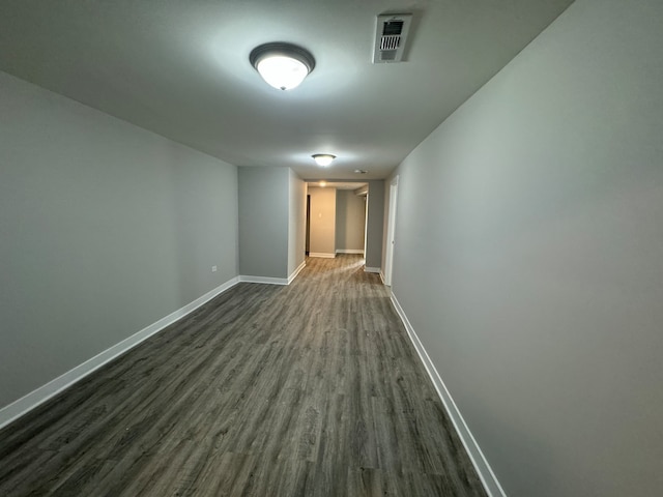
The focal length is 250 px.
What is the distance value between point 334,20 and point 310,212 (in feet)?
23.4

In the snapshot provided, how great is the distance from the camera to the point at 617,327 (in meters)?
0.79

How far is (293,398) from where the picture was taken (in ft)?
6.93

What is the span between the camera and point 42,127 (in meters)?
1.89

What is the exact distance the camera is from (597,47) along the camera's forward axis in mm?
881

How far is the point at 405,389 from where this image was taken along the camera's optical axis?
7.37 ft

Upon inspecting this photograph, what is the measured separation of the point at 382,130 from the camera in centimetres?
258

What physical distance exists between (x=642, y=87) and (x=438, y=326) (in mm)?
1972

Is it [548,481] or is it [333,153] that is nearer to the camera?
[548,481]

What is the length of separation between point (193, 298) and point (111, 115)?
2531mm

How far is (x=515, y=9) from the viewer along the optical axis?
3.36 feet

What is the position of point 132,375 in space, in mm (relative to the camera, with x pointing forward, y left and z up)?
(2324, 1853, -1179)

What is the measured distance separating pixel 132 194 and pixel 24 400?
6.23 feet

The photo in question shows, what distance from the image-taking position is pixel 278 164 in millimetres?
4684

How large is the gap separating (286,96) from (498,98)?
1.38m

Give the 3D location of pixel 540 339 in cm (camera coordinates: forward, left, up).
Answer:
(110, -92, -40)

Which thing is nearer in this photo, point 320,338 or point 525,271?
point 525,271

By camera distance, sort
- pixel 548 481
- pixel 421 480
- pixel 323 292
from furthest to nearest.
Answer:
pixel 323 292 → pixel 421 480 → pixel 548 481

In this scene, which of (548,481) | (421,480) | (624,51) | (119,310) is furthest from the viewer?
(119,310)

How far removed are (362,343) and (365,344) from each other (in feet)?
0.14

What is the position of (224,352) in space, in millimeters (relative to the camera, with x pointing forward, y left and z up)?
(2758, 1182, -1148)

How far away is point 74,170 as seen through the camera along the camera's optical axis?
212 centimetres
